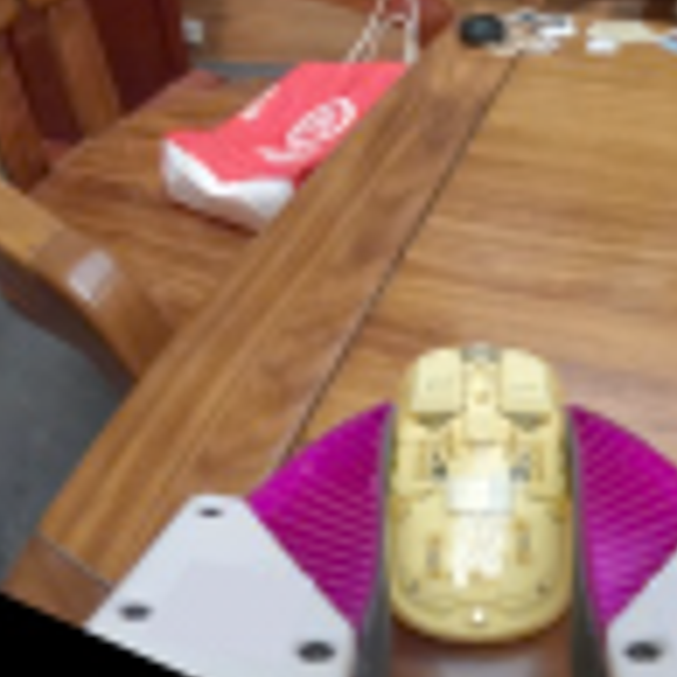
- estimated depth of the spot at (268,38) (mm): 1894
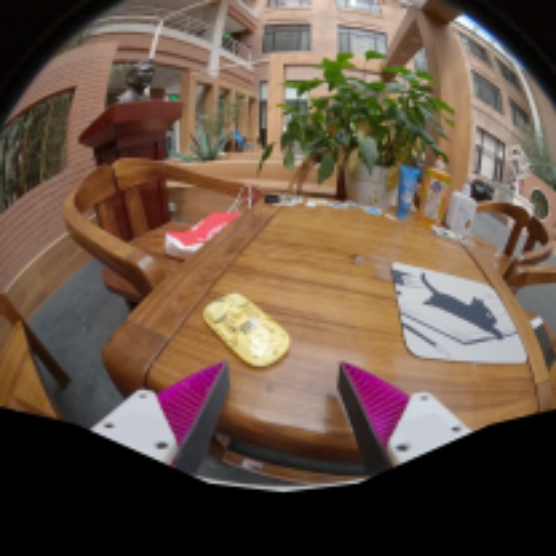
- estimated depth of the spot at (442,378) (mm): 186
